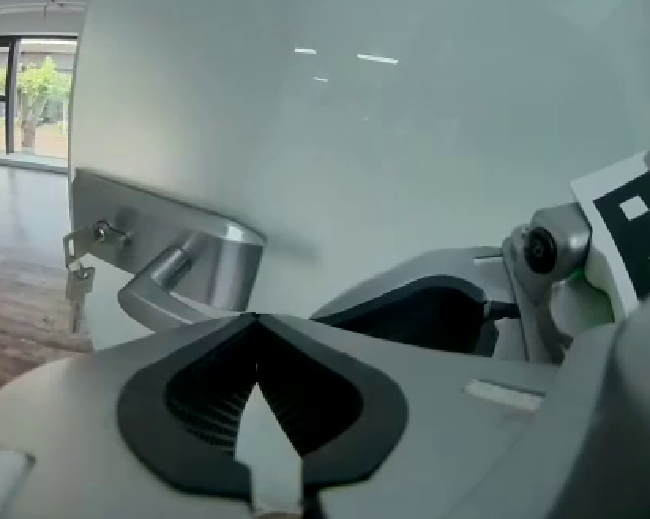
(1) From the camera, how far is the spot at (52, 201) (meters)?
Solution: That's 1.293 meters.
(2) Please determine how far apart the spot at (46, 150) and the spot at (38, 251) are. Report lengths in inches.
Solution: Just about 91.1 inches.
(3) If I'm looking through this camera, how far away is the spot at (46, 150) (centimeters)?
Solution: Approximately 154.0 centimeters.
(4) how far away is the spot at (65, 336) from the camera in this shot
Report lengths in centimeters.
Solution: Roughly 75.6 centimeters.
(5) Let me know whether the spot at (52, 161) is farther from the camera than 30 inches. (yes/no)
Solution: Yes
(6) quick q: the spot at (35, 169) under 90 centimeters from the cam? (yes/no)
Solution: No
